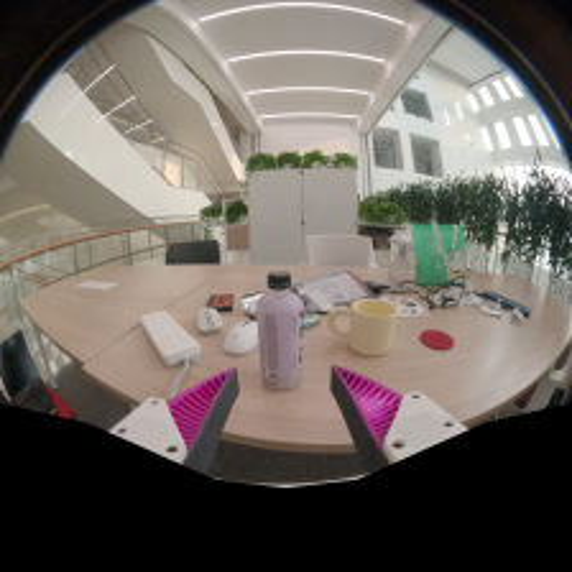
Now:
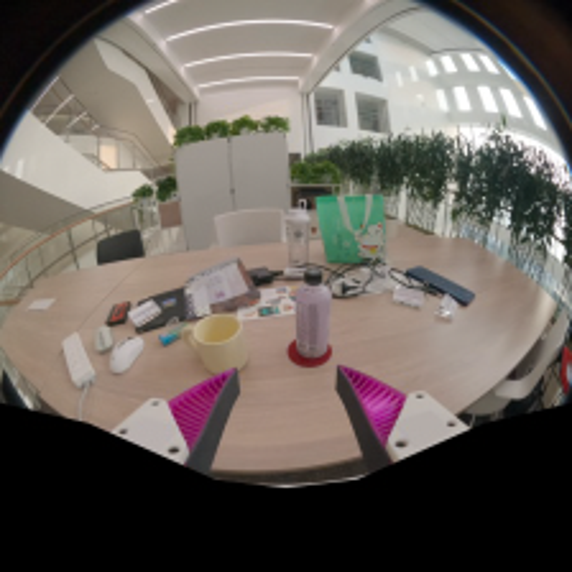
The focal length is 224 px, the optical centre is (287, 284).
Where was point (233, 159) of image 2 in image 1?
[305, 192]
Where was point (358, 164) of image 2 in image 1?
[417, 208]
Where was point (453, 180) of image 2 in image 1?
[503, 221]
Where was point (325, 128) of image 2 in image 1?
[383, 171]
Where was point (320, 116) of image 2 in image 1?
[377, 157]
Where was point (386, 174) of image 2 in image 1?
[445, 218]
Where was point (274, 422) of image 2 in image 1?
[435, 388]
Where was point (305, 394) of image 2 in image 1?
[448, 367]
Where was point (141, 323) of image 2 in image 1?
[258, 311]
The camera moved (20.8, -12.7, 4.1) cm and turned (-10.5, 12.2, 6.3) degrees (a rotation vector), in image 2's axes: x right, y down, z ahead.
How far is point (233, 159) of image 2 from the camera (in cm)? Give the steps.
Match in image 1: (305, 192)
Lens distortion: too large to triangulate
Estimated depth ≈ 264.3 cm
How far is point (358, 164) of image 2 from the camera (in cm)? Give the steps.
Match in image 1: (417, 208)
Lens distortion: too large to triangulate
Estimated depth ≈ 386.6 cm
